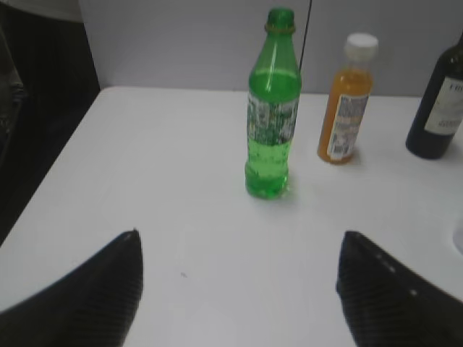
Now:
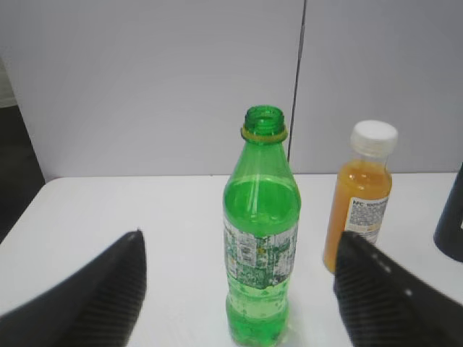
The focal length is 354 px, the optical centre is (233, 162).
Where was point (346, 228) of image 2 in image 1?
[335, 120]
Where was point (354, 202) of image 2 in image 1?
[342, 98]
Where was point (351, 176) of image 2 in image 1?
[341, 78]
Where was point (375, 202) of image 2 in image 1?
[358, 98]
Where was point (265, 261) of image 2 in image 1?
[274, 124]
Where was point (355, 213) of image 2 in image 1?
[342, 107]
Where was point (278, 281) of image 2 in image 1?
[282, 142]
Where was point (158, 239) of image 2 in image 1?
[191, 133]
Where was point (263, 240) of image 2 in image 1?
[274, 107]
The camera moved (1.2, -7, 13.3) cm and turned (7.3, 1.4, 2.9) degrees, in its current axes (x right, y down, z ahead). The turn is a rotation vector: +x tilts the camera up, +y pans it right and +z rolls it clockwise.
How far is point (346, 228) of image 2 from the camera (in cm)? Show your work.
In image 1: (335, 120)
Lens distortion: small
Corrected for the turn = (335, 120) rotated by (-7.3, -1.4, -2.9) degrees = (324, 161)
Shift in y = 161 - 228 = -67 px
Pixels from centre = 161 - 162 = -1 px
Depth = (focal length * move down - pixels from centre * move ahead) / shift = (354 * (-7) - (-1) * 13.3) / (-67) = (-2478 - (-13.3)) / (-67) = -2464.7 / (-67) = 36.8 cm
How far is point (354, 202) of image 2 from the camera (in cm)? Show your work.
In image 1: (342, 98)
Lens distortion: small
Corrected for the turn = (342, 98) rotated by (-7.3, -1.4, -2.9) degrees = (329, 139)
Shift in y = 139 - 202 = -63 px
Pixels from centre = 139 - 162 = -23 px
Depth = (focal length * move down - pixels from centre * move ahead) / shift = (354 * (-7) - (-23) * 13.3) / (-63) = (-2478 - (-305.9)) / (-63) = -2172.1 / (-63) = 34.5 cm
